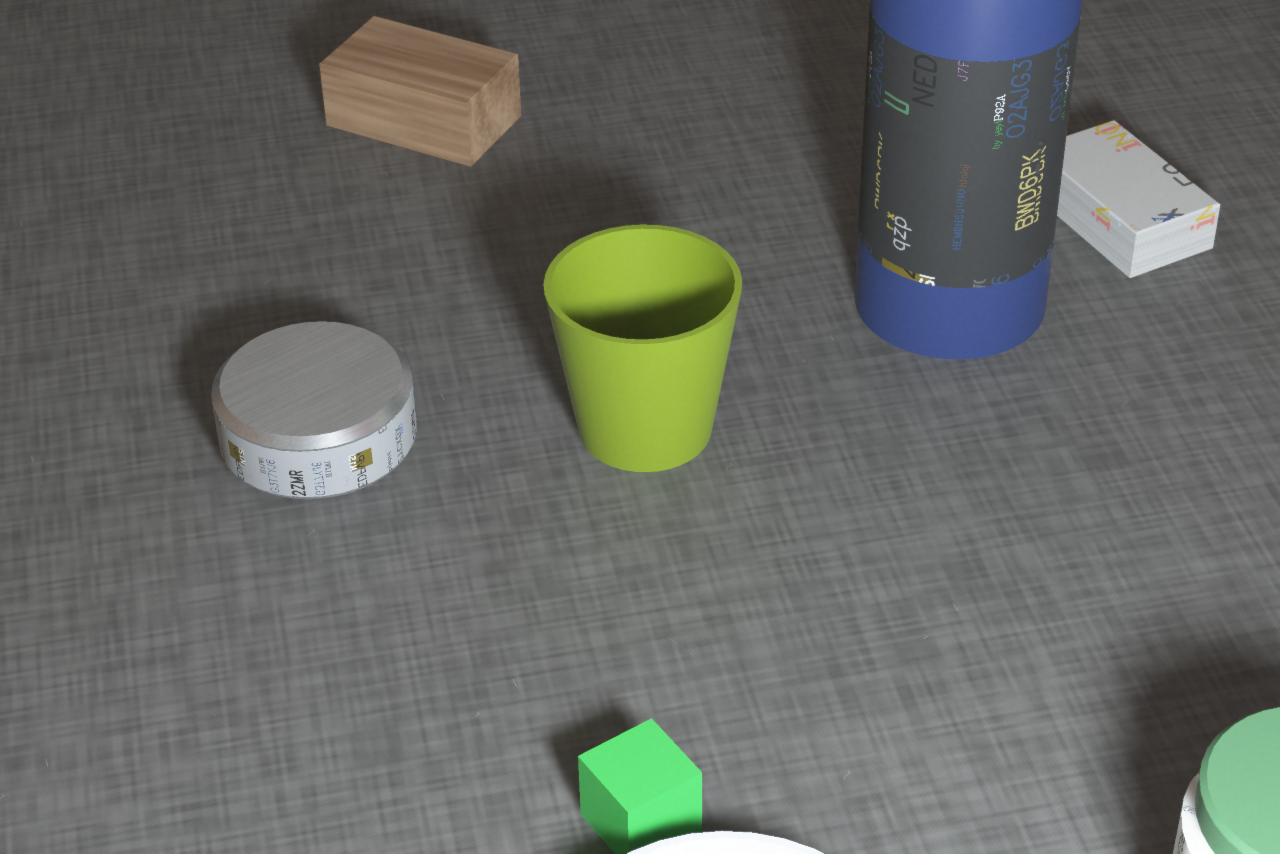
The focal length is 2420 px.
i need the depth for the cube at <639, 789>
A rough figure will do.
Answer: Approximately 85 centimeters.
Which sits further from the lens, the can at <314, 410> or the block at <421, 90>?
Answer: The block.
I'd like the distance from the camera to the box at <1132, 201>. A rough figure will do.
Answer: Approximately 113 centimeters.
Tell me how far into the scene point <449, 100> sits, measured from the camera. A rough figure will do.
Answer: Approximately 119 centimeters.
